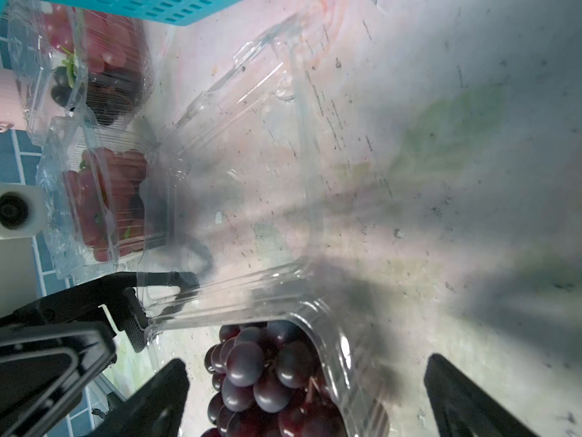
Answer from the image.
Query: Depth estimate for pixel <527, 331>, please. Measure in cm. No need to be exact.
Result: Approximately 9 centimetres.
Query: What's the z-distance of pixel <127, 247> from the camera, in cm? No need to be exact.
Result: Approximately 23 centimetres.
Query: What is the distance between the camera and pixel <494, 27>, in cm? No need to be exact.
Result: Approximately 9 centimetres.
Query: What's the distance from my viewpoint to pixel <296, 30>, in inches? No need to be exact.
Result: Approximately 6 inches.
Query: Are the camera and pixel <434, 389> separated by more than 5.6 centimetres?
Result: Yes.
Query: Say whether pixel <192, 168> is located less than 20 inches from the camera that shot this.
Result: Yes.
